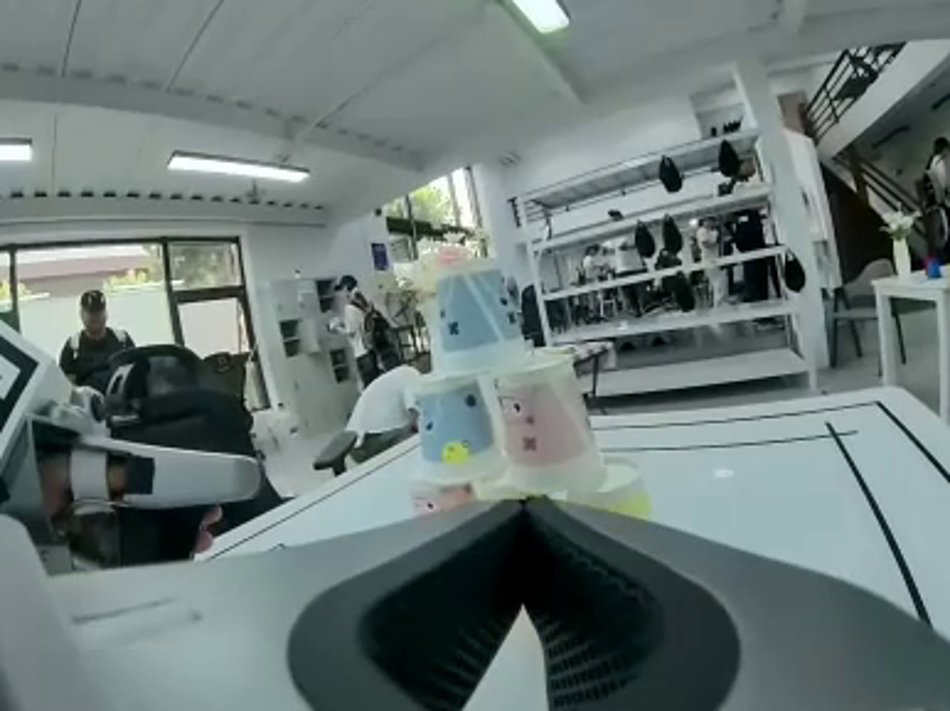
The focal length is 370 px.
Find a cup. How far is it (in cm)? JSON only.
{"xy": [461, 451], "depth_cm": 27.7}
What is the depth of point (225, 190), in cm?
331.1
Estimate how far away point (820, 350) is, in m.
2.480
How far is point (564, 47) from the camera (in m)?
2.556
